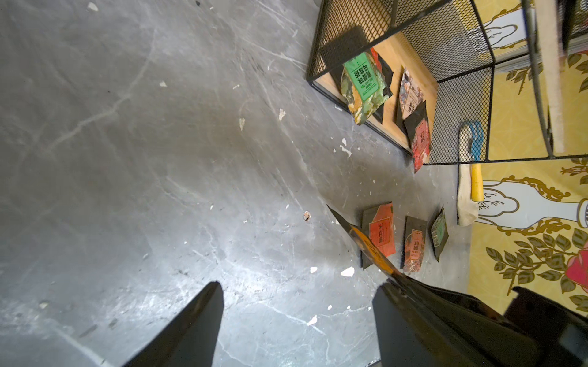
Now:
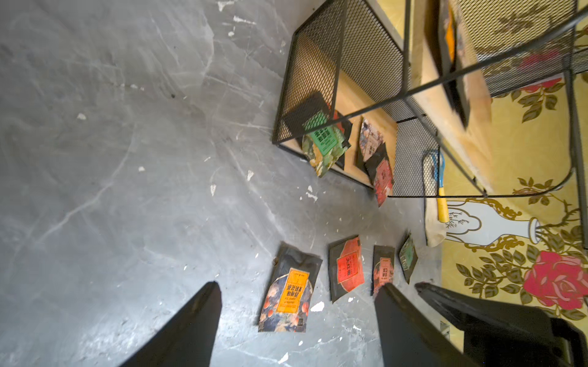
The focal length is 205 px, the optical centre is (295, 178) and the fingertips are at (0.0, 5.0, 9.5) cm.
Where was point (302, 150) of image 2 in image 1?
[339, 92]
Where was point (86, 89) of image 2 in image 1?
out of view
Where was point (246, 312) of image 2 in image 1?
[275, 266]
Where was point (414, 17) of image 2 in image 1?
out of view
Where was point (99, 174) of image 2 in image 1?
[115, 82]
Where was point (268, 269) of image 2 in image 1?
[299, 223]
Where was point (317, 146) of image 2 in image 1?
[357, 88]
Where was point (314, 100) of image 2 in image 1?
[355, 34]
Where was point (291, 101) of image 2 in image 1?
[329, 32]
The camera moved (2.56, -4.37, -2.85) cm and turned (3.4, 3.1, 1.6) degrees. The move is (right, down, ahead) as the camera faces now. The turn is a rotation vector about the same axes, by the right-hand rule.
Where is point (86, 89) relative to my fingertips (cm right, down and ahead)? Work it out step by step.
Match in image 1: out of view, so can't triangulate
Depth ≈ 15.3 cm
Right of the camera ≈ -15.6 cm
Down from the camera ≈ -6.2 cm
Offset = (right, down, depth) - fingertips = (-15.6, -6.2, 15.3) - (0.0, 5.0, 9.5) = (-15.6, -11.2, 5.8) cm
If I closed now, would that point be between the fingertips? no
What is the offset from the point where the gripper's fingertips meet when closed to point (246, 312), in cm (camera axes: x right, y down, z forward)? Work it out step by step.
Match in image 1: (275, 266)
Lens distortion: small, but non-square pixels can throw off triangulation
Depth ≈ 22.4 cm
Right of the camera ≈ -5.3 cm
Down from the camera ≈ 13.8 cm
Offset = (right, down, depth) - fingertips = (-5.3, 13.8, 22.4) - (0.0, 5.0, 9.5) = (-5.3, 8.8, 12.9) cm
If I closed now, would that point be between the fingertips? no
